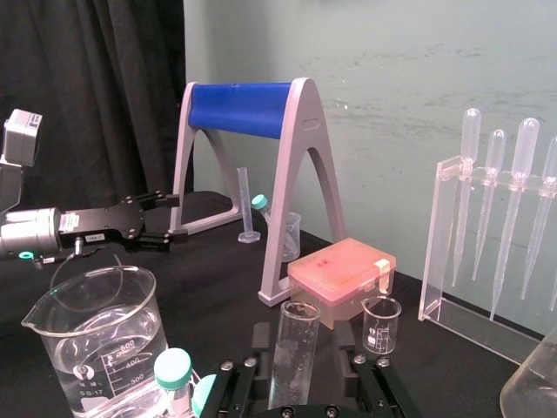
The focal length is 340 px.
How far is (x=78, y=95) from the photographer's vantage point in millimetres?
1033

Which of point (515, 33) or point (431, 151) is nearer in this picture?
point (515, 33)

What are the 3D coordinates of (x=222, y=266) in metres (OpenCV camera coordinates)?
(-0.095, 0.083, 0.547)

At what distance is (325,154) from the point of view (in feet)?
1.448

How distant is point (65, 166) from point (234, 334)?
1.016 metres

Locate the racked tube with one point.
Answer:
(294, 348)

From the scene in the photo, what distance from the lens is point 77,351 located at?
25.2cm

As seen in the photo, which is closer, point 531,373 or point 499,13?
point 531,373

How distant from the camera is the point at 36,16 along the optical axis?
0.967 meters

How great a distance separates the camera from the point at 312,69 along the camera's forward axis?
88.1cm

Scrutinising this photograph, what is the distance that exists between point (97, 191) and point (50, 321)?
96.3cm

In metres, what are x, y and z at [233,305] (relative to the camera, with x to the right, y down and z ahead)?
(-0.064, 0.120, 0.454)

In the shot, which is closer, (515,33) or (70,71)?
(515,33)

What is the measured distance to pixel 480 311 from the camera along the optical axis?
0.405 m

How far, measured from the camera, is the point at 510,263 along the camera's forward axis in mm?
606

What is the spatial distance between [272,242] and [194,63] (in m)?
1.172

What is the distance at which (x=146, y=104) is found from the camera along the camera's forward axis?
89.9 cm

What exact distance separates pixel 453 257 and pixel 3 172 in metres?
0.493
